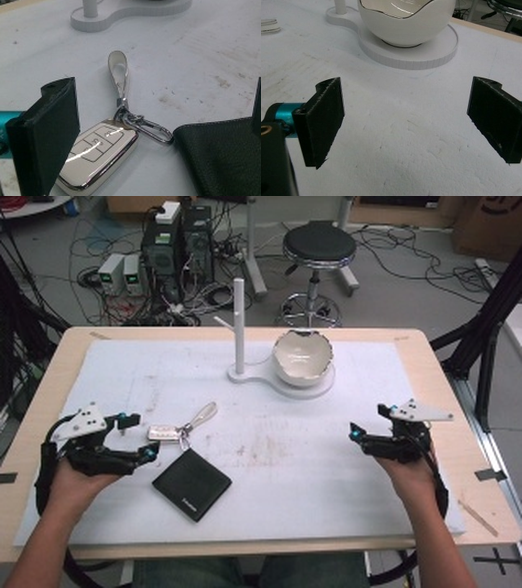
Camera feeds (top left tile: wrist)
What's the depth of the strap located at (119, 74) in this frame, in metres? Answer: 0.257 metres
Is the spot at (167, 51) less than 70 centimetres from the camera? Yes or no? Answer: Yes
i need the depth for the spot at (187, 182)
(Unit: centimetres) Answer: 17.7 centimetres
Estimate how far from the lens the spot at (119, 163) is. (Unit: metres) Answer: 0.179 metres
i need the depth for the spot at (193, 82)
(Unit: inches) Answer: 10.3 inches
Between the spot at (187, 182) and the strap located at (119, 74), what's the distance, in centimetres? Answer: 13.1 centimetres
